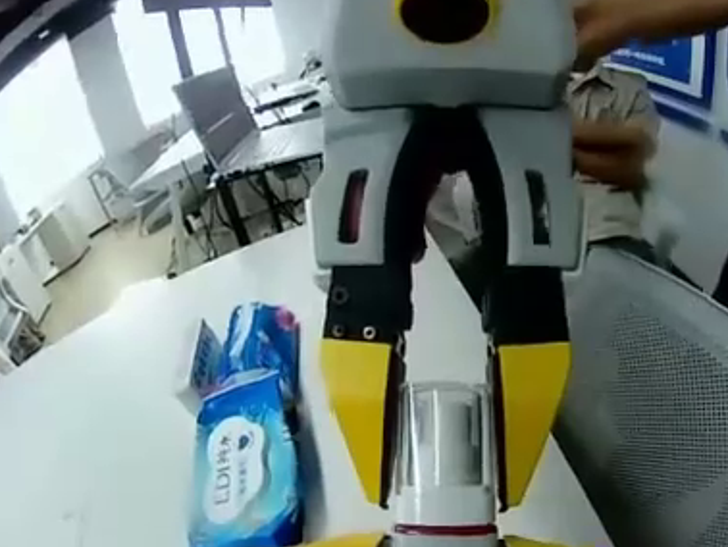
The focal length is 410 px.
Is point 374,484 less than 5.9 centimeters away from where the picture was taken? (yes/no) no
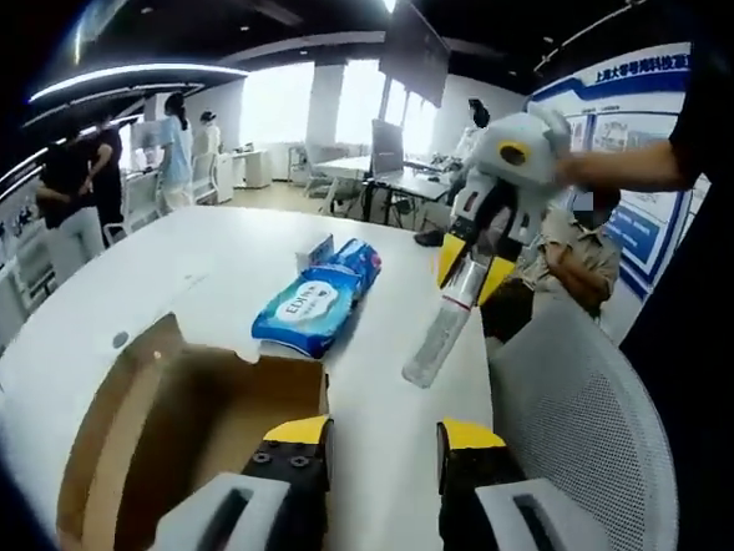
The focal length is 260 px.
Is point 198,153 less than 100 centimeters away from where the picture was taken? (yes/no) no
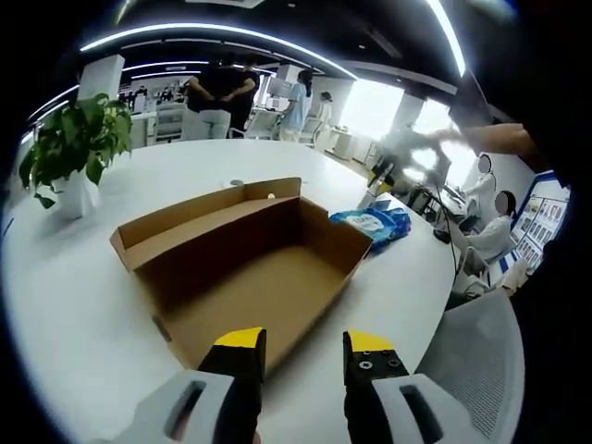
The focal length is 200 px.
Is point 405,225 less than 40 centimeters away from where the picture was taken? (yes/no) no
